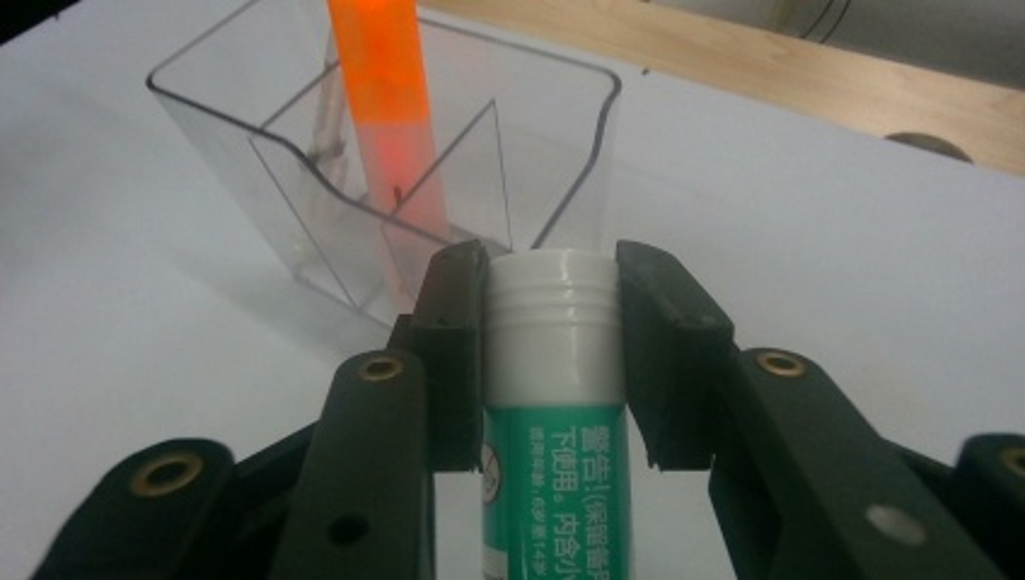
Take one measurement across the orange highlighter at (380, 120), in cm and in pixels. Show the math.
Physical size ≈ 2.4 cm
Edge pixels: (354, 124), (428, 113)
Size in the image = √((428 - 354)² + (124 - 113)²) = 75 px
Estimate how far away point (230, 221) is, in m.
0.259
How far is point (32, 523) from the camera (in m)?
0.185
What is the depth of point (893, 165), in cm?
25.2
